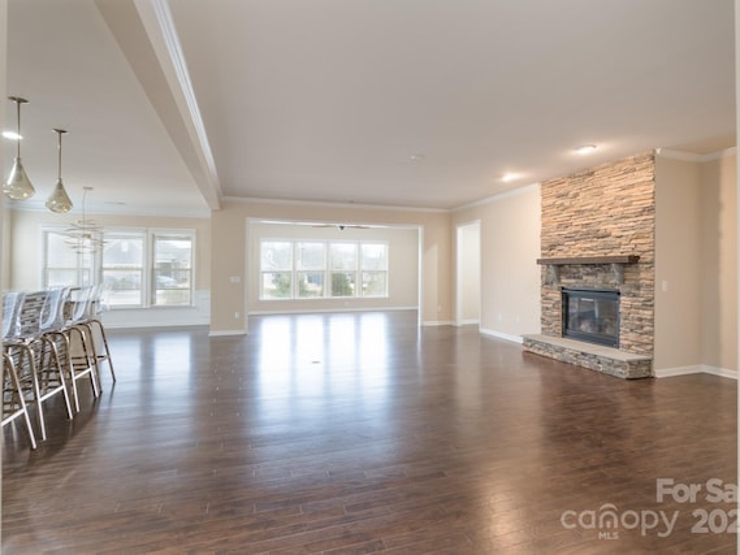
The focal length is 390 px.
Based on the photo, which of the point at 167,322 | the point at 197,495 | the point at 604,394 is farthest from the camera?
the point at 167,322

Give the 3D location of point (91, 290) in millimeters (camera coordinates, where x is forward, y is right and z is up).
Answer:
(4843, -3457, -164)

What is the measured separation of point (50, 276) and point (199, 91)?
25.8ft

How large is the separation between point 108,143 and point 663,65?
530 centimetres

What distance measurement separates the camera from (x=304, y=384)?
4443mm

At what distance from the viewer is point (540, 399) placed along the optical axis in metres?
3.86

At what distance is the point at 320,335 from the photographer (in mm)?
7739

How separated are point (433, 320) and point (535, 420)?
235 inches

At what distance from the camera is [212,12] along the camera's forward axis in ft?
7.28

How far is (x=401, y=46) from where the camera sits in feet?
8.31

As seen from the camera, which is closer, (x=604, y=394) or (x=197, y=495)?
(x=197, y=495)

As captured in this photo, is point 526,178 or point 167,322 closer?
point 526,178

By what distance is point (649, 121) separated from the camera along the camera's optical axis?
12.3 feet

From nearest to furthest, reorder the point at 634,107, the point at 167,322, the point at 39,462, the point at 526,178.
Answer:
the point at 39,462 → the point at 634,107 → the point at 526,178 → the point at 167,322

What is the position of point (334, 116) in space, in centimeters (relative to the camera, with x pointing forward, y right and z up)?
(370, -33, 154)

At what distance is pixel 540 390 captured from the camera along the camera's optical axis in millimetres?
4153

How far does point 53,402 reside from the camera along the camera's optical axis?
3.84m

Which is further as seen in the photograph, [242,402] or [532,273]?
[532,273]

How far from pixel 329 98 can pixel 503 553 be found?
334 centimetres

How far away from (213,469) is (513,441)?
2.14 meters

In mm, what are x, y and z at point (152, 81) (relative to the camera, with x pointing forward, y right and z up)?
(2549, -1422, 1286)

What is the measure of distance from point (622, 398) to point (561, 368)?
1191 mm

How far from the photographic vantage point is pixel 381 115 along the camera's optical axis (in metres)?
3.64
